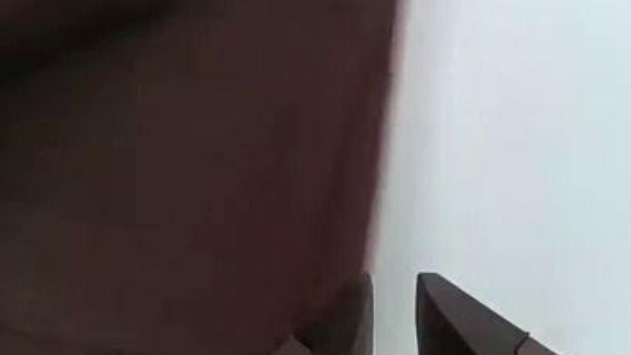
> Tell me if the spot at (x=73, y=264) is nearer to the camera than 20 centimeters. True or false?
true
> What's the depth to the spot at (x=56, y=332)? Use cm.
13.2 centimeters
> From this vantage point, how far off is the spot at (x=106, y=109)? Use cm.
13.7 centimeters
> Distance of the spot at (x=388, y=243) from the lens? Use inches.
5.9 inches
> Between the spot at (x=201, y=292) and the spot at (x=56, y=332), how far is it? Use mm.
37 millimeters
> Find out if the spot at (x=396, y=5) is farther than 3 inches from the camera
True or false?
true
